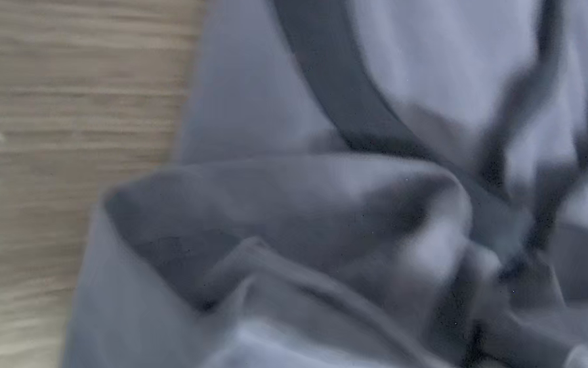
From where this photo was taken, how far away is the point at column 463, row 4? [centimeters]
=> 15.5cm
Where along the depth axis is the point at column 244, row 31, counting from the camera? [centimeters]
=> 13.5cm
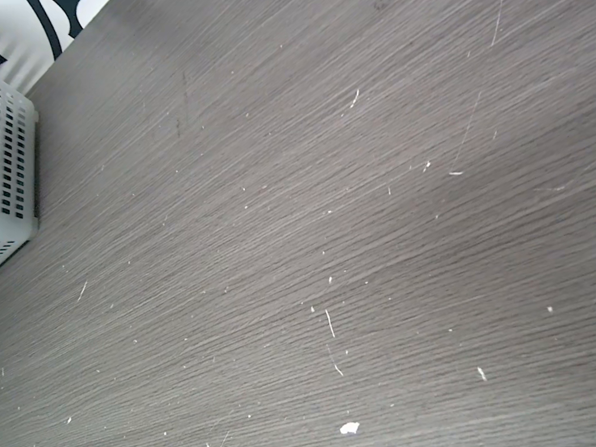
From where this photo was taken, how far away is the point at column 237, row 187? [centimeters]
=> 31.6cm
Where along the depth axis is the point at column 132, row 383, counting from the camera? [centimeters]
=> 36.0cm
